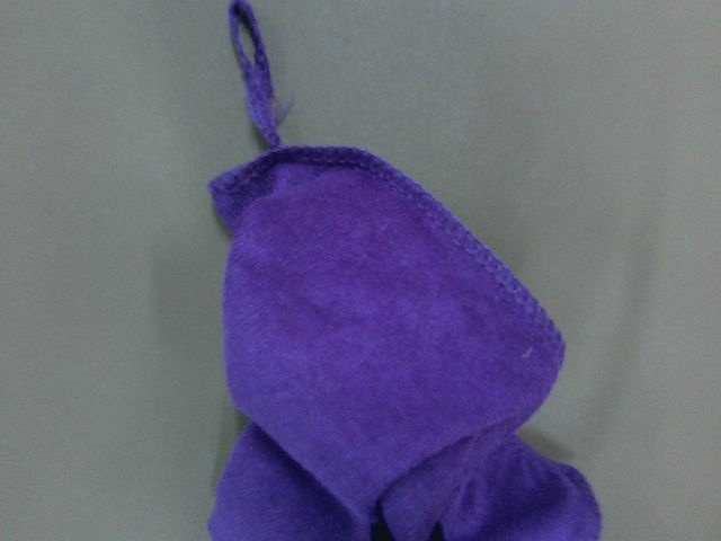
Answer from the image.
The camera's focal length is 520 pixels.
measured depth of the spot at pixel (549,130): 200 mm
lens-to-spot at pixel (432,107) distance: 198 mm
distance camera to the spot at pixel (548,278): 208 mm
